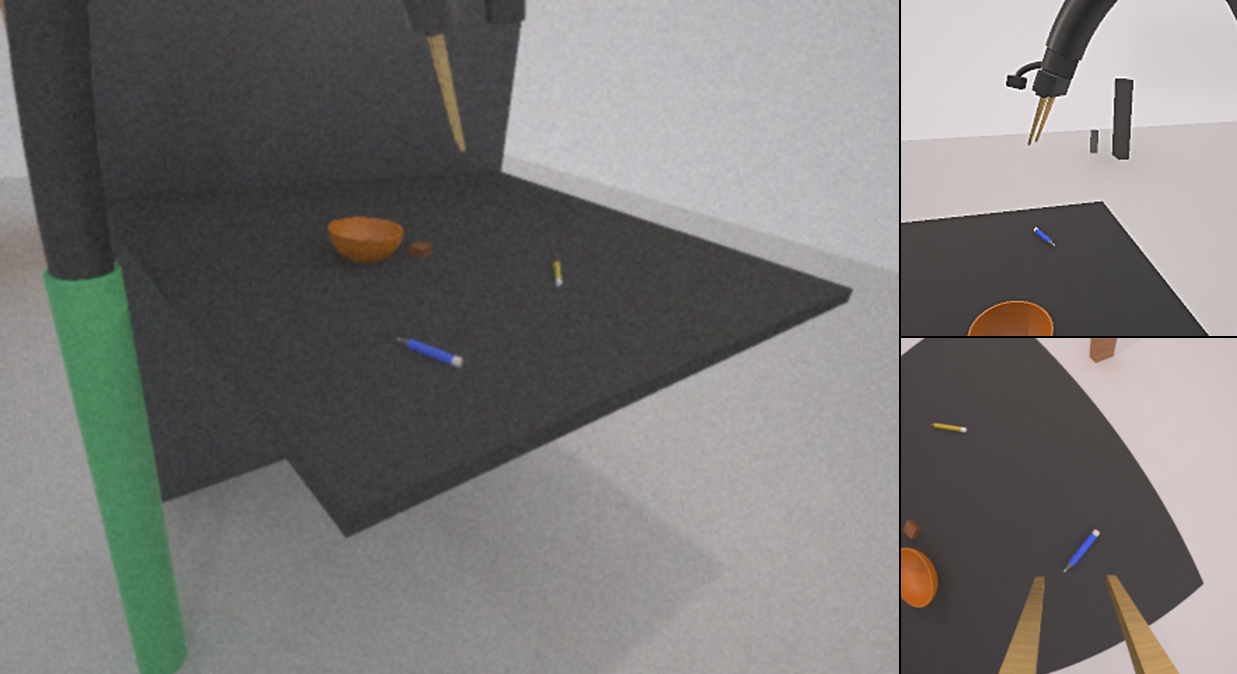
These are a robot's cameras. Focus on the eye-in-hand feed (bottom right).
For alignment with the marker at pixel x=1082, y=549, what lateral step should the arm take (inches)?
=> 1.2 in to the right
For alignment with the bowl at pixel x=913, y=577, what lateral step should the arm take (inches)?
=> 12.9 in to the left
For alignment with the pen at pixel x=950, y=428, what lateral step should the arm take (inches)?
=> 9.8 in to the left
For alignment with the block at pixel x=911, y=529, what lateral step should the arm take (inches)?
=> 12.6 in to the left
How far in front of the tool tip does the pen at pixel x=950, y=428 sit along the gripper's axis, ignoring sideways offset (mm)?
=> About 313 mm
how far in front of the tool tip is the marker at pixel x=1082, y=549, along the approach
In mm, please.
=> About 210 mm
